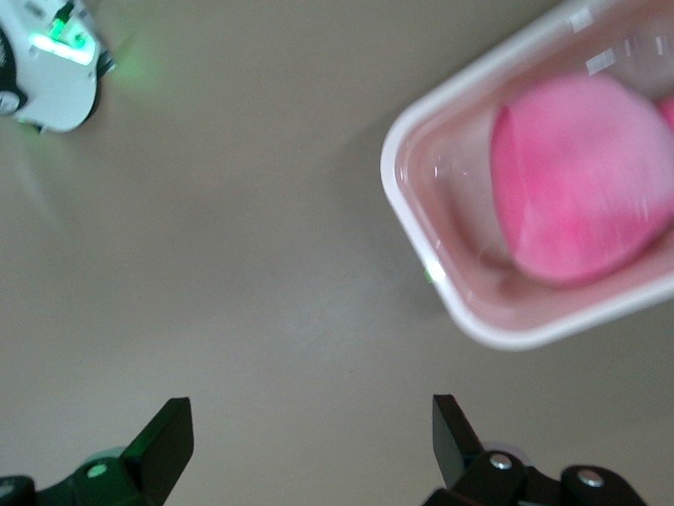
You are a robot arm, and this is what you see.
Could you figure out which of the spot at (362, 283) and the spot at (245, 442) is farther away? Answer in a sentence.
The spot at (245, 442) is the farther one.
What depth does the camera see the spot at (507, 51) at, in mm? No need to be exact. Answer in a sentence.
The spot at (507, 51) sits about 338 mm away.
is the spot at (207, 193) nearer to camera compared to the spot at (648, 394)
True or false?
False.
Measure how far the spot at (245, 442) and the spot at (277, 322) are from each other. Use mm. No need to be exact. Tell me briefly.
Estimated: 218 mm.
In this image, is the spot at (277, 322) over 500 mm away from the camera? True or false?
True.
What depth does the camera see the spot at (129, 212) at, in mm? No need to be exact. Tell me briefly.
Approximately 633 mm.
